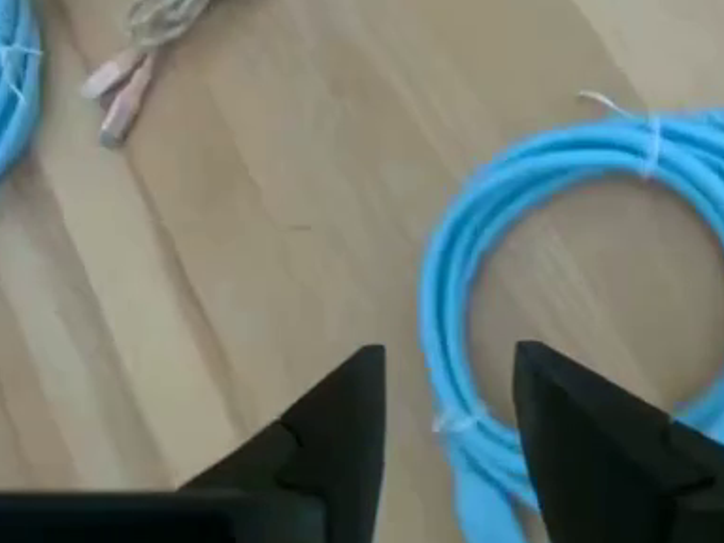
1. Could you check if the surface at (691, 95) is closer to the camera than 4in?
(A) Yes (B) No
B
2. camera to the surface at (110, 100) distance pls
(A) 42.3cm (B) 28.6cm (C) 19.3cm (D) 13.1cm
B
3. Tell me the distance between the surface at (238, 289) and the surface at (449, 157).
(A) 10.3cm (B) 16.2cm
A
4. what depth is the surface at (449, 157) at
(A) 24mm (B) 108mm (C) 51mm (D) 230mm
D
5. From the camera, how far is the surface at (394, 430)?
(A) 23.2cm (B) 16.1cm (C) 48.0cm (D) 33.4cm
A
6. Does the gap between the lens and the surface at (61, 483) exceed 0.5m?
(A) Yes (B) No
B
